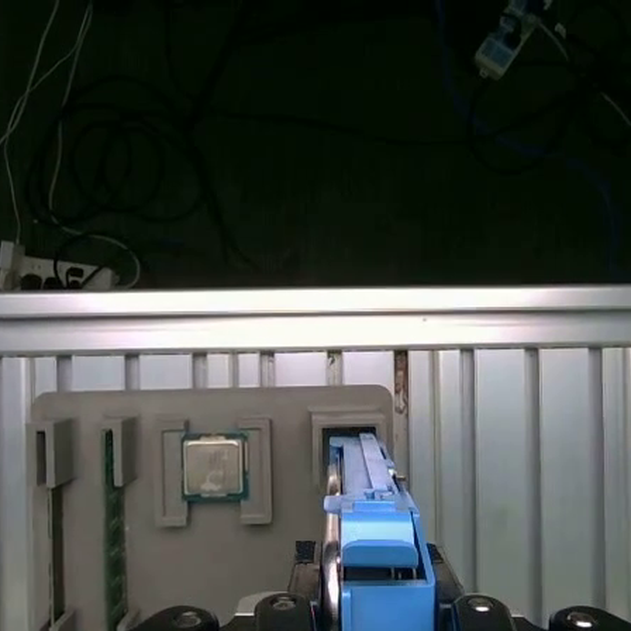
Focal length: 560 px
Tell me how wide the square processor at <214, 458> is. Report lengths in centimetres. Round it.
3 cm
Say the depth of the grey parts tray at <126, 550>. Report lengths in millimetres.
317 mm
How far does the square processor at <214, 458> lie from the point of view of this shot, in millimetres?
308 mm
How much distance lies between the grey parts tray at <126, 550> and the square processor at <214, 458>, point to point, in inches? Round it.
3 in
